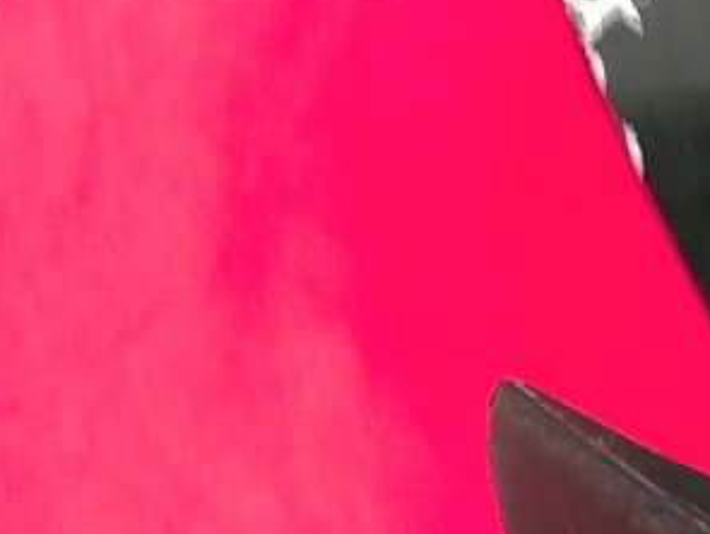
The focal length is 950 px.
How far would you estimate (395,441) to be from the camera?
28.4 cm

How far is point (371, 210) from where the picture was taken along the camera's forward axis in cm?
28.9

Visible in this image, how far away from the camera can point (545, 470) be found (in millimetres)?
128

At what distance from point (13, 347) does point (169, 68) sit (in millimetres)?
110

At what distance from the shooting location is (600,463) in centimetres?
11.1

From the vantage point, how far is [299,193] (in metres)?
0.295

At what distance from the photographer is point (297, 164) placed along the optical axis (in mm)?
295

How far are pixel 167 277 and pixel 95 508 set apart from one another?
0.266 feet

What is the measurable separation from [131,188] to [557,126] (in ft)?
0.443

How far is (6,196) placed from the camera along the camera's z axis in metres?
0.318

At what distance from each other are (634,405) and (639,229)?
1.91 inches

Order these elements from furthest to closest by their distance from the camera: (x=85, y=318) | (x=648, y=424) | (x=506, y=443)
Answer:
1. (x=85, y=318)
2. (x=648, y=424)
3. (x=506, y=443)

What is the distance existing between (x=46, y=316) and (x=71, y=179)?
48mm

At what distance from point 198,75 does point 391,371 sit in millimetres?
114

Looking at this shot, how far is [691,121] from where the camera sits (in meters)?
0.272

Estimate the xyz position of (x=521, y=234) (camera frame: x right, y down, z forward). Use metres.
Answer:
(0.047, -0.009, 0.280)

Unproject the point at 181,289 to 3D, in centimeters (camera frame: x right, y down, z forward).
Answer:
(-5.6, 0.7, 30.1)

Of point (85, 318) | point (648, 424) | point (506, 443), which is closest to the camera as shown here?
point (506, 443)

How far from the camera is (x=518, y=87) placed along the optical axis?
0.282m

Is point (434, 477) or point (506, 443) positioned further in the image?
point (434, 477)

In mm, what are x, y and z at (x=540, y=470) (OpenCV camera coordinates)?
(24, 27, 130)

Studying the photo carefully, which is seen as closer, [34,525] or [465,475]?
[465,475]

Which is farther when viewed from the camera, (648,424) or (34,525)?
(34,525)
